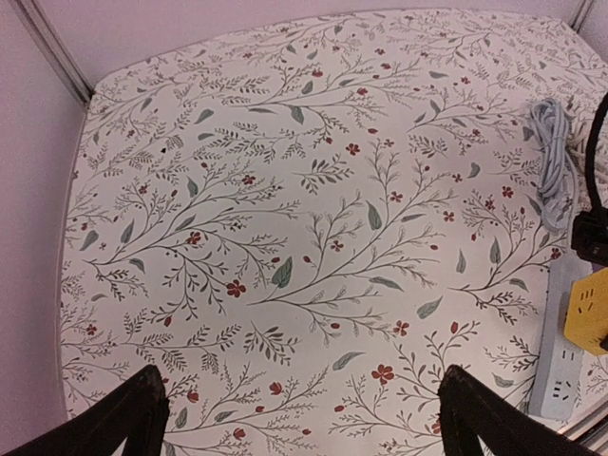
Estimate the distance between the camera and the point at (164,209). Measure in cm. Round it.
36 centimetres
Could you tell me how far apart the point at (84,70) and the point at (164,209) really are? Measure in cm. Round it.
39 centimetres
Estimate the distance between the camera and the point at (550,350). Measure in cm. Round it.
24 centimetres
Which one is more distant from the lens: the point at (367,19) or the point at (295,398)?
The point at (367,19)
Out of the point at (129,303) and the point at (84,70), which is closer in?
The point at (129,303)
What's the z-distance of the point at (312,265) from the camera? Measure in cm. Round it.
32 centimetres
